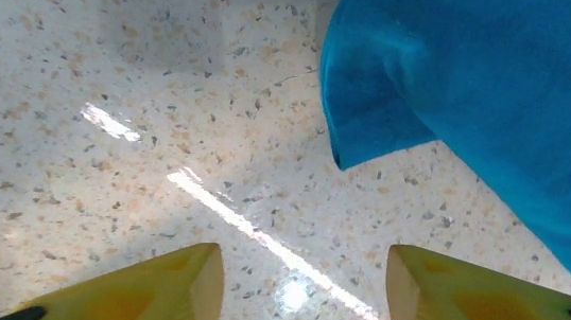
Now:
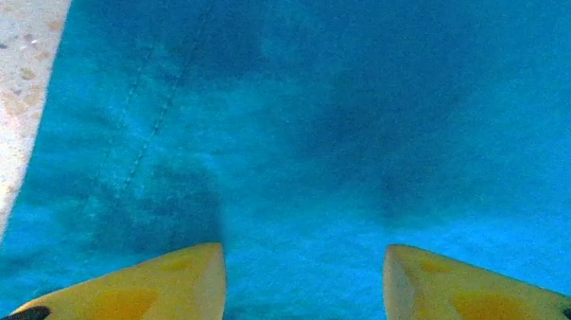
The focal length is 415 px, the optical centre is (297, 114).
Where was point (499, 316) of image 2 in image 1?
on the gripper
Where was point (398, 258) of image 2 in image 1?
on the gripper
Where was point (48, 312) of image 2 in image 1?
on the gripper
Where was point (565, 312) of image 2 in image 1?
on the gripper
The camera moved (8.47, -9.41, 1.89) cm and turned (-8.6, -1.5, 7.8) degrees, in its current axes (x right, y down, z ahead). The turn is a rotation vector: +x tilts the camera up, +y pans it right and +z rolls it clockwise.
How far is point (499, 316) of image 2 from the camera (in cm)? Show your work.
Match in image 1: it moves with the camera, so can't triangulate
Depth by eye ~ 7.0 cm
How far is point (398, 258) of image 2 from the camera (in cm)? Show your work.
Match in image 1: it moves with the camera, so can't triangulate
Depth by eye ~ 8.2 cm
